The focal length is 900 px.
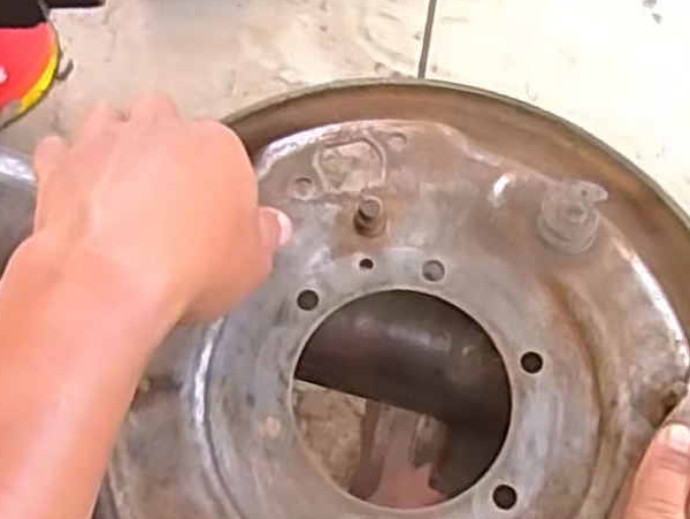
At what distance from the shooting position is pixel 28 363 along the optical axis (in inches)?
9.87

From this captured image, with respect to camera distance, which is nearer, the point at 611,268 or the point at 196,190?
the point at 196,190

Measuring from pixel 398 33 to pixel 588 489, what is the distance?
0.583 metres

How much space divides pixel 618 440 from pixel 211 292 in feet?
0.607

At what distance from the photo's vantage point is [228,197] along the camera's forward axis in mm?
311

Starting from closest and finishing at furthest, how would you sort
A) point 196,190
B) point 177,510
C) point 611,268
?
1. point 196,190
2. point 177,510
3. point 611,268

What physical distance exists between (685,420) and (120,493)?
0.232m

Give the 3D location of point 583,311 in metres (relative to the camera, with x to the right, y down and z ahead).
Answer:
(0.103, 0.022, 0.394)

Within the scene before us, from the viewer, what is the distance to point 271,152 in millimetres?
424

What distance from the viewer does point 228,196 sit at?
0.312m

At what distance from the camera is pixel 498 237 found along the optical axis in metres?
0.408

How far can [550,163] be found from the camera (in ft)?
1.434

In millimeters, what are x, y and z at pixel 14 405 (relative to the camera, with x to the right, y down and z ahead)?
(-92, 40, 247)

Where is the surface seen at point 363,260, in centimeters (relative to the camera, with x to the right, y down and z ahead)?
(0.8, 0.0, 40.3)

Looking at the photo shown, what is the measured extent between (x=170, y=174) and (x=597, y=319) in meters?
0.197

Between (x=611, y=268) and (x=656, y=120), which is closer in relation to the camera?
(x=611, y=268)

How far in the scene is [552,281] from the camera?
1.312 ft

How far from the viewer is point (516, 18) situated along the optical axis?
88.2cm

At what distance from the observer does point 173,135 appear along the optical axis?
33.2cm

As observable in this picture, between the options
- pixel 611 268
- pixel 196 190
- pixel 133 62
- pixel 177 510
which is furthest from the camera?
pixel 133 62

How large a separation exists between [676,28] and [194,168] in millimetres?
702

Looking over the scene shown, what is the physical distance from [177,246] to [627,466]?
0.683 feet

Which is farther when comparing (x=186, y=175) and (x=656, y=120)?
(x=656, y=120)
